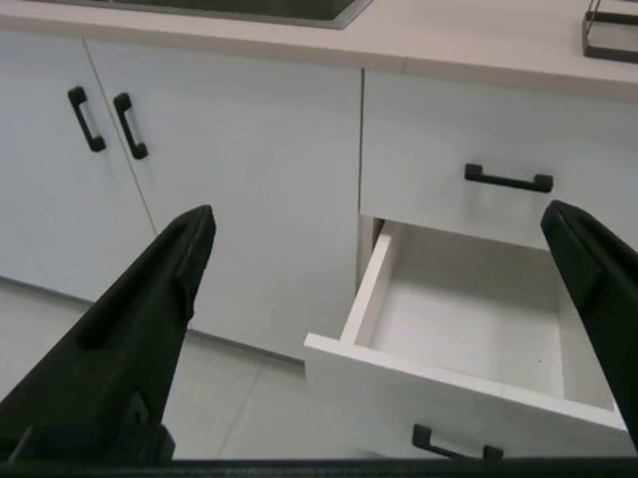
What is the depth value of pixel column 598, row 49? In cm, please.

44.6 centimeters

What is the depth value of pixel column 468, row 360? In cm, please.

64.7 centimeters

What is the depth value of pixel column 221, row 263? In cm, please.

80.9 centimeters

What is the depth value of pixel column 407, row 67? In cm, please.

46.8 centimeters

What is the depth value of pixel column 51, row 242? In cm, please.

95.7 centimeters

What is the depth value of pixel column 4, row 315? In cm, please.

116.7 centimeters

